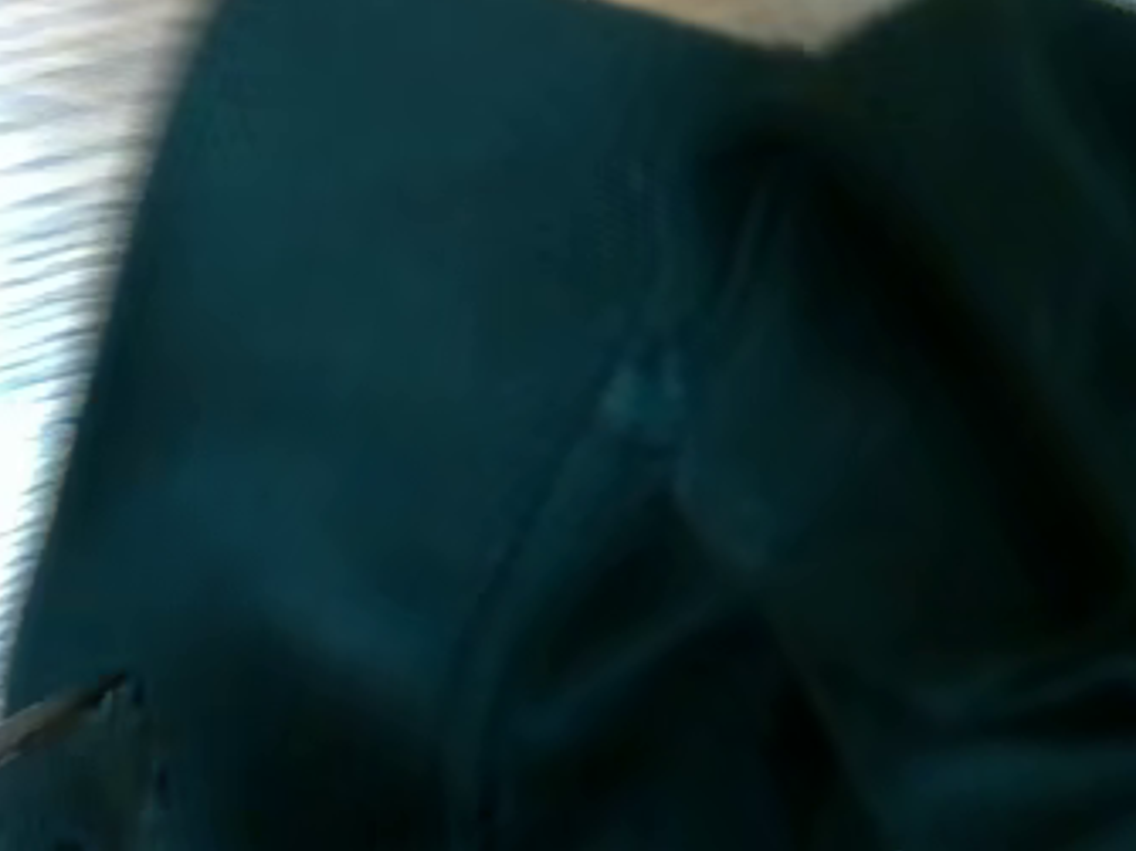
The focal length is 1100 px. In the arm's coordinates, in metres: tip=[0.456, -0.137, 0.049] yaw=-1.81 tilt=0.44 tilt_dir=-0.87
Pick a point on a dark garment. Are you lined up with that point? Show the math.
Dark garment: at (751, 432)
Going straight down, the gripper lands at: (577, 539)
Offset right in the picture ≈ 0.024 m
Offset up in the picture ≈ 0.014 m
Picture right, in the arm's axes = (cos(yaw), sin(yaw)) = (cos(-1.81), sin(-1.81)) = (-0.237, -0.972)
Picture up, in the arm's axes = (-sin(yaw), cos(yaw)) = (0.972, -0.237)
Move = offset right * picture right + offset up * picture up = 0.024 * (-0.237, -0.972) + 0.014 * (0.972, -0.237) = (0.008, -0.027) m
New position = tip + move = (0.456, -0.137) + (0.008, -0.027) = (0.464, -0.164) m
Distance to move = sqrt(0.008^2 + (-0.027)^2) = 0.028 m
Lined up (within 0.02 m)? 0.028 >= 0.02, so no
